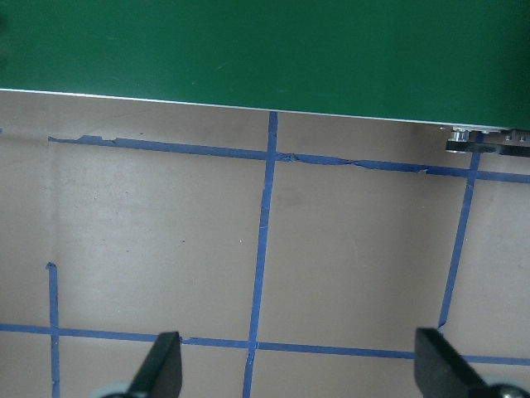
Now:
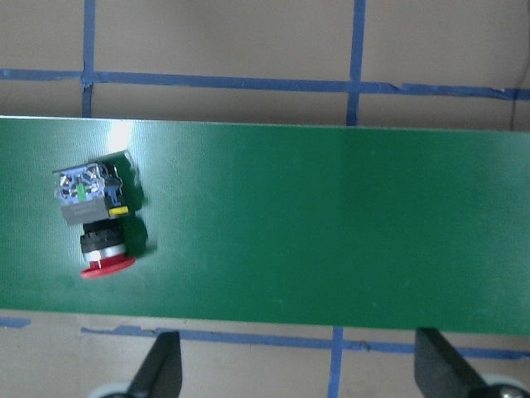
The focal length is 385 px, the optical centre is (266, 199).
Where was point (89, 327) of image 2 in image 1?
[55, 136]
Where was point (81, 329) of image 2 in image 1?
[48, 138]
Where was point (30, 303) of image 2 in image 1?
[2, 80]
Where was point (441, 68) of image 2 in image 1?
out of view
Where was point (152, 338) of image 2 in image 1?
[112, 147]
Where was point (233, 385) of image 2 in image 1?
[183, 190]
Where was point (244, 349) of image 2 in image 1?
[192, 158]
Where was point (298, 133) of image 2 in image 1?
out of view
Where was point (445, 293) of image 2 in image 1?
[351, 81]
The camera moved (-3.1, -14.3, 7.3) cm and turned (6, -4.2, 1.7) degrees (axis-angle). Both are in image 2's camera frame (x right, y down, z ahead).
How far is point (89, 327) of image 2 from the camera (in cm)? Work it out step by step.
Match in image 1: (55, 136)
Lens distortion: small
Without the rotation = (55, 136) rotated by (-6, 4.2, -1.7) degrees = (91, 184)
Shift in y = 184 - 327 = -143 px
Pixels from centre = 184 - 199 = -15 px
Depth = (focal length * move down - pixels from centre * move ahead) / shift = (385 * (-14.3) - (-15) * 7.3) / (-143) = (-5505.5 - (-109.5)) / (-143) = -5396 / (-143) = 37.7 cm
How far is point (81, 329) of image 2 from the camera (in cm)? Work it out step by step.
Match in image 1: (48, 138)
Lens distortion: small
Without the rotation = (48, 138) rotated by (-6, 4.2, -1.7) degrees = (85, 186)
Shift in y = 186 - 329 = -143 px
Pixels from centre = 186 - 199 = -13 px
Depth = (focal length * move down - pixels from centre * move ahead) / shift = (385 * (-14.3) - (-13) * 7.3) / (-143) = (-5505.5 - (-94.9)) / (-143) = -5410.6 / (-143) = 37.8 cm
